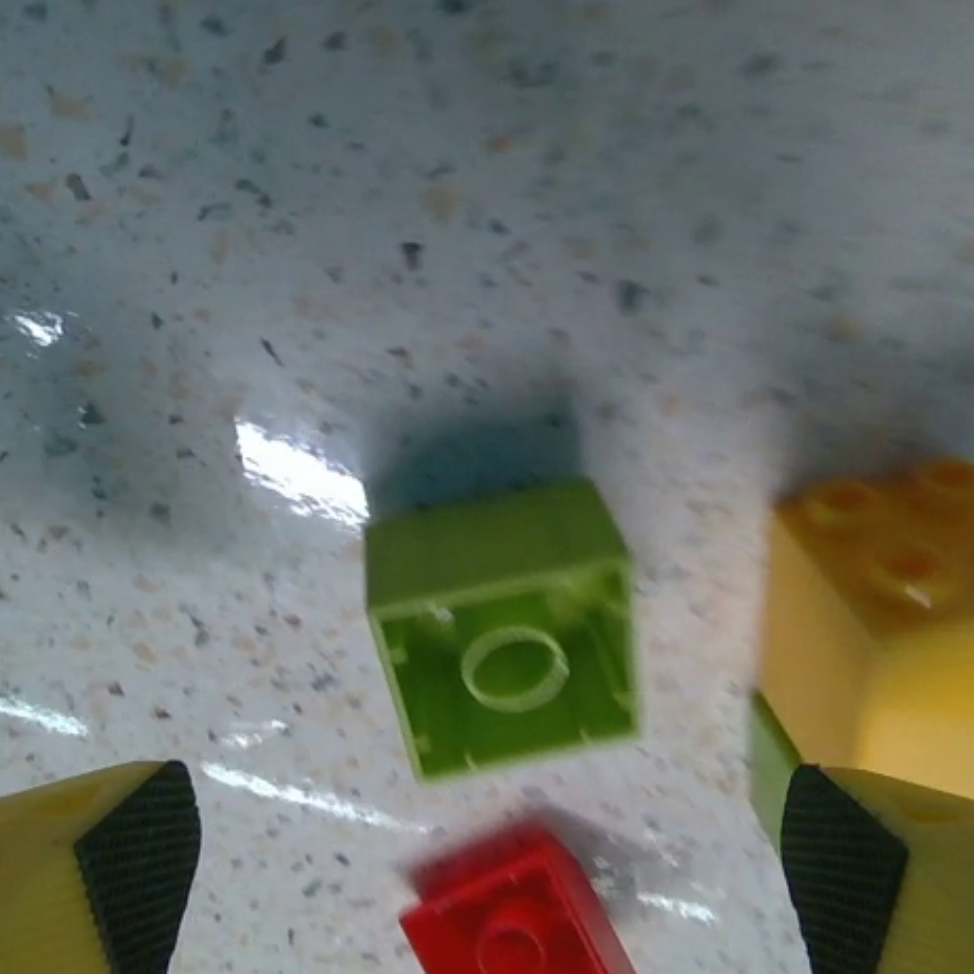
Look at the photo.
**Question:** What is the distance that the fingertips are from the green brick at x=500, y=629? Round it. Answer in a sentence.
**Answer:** The green brick at x=500, y=629 lies roughly 2 cm from the fingertips.

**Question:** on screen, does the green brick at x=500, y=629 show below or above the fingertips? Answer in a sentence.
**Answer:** In the shot, the green brick at x=500, y=629 is above the fingertips.

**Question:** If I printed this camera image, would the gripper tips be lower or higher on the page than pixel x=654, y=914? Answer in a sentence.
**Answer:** The gripper tips are higher in the camera image.

